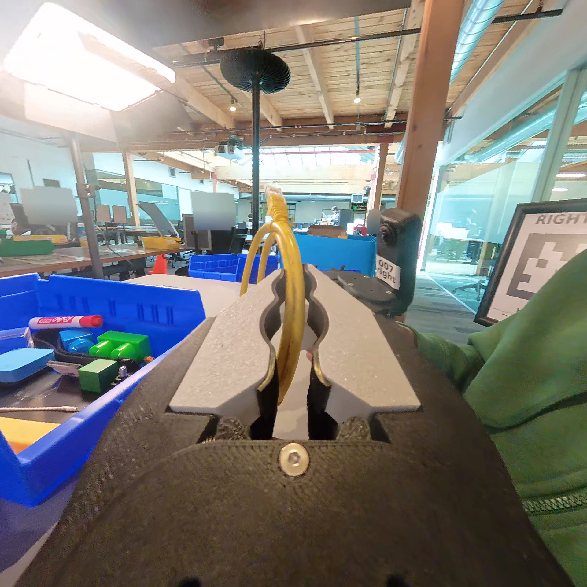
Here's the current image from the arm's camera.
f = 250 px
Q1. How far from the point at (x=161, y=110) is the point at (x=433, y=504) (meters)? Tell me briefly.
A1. Just about 0.817 metres.

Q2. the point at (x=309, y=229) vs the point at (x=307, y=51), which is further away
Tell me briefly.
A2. The point at (x=307, y=51) is deeper.

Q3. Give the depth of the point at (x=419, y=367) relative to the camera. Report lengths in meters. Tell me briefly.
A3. 0.074 metres.

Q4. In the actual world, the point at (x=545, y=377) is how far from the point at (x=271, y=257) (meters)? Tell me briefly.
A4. Roughly 0.824 metres.

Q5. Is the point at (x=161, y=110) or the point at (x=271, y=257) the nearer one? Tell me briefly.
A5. The point at (x=161, y=110) is in front.

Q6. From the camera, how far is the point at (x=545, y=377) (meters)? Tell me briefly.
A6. 0.213 metres or so.

